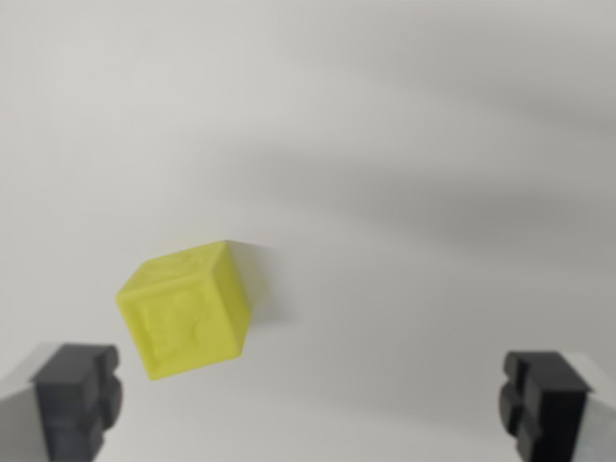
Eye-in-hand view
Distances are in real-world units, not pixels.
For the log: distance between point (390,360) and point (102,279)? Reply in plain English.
Just about 7.7 inches.
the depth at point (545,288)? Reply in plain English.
Looks like 12.7 inches.
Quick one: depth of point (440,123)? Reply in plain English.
Roughly 11.5 inches from the viewpoint.
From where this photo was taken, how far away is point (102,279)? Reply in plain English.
Around 12.3 inches.
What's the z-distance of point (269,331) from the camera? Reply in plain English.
It's about 12.8 inches away.
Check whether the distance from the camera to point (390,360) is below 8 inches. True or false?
false
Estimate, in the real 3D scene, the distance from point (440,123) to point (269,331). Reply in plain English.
They're about 6.8 inches apart.
